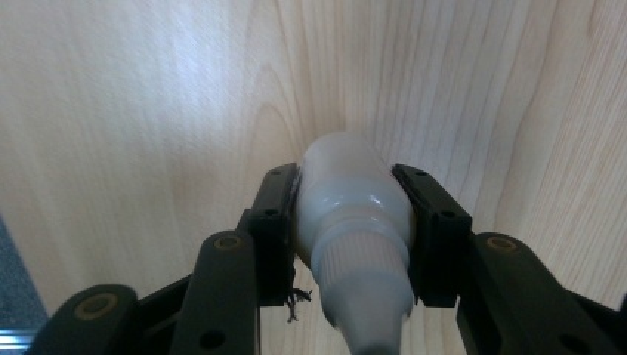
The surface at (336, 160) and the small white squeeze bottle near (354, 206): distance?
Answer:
0.7in.
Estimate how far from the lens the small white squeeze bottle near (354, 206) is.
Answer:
3.0in.
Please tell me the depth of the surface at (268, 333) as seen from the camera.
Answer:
7.5in.
